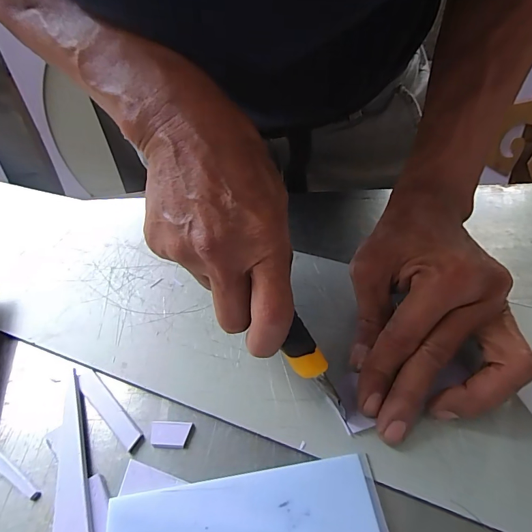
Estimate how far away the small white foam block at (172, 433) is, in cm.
22.2
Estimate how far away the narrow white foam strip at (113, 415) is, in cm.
23.4
